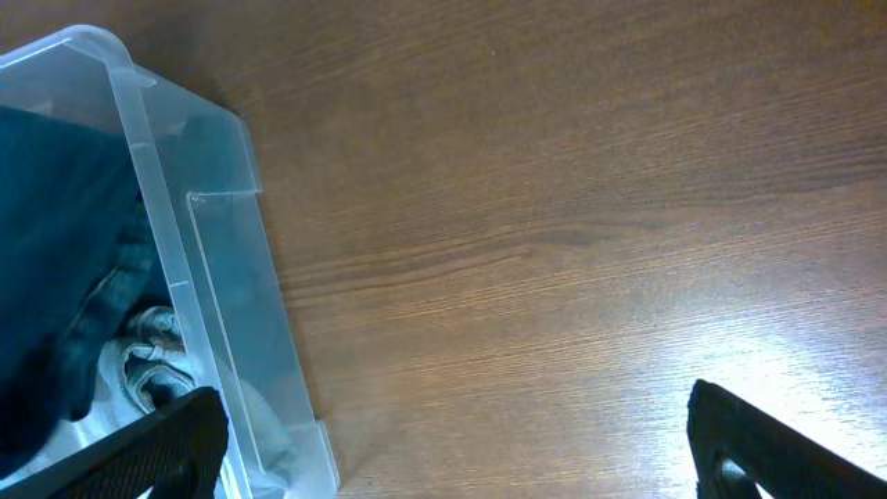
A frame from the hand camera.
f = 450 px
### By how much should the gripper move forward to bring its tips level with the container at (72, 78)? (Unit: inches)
9 inches

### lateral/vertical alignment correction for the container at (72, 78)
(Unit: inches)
9 inches left; 2 inches up

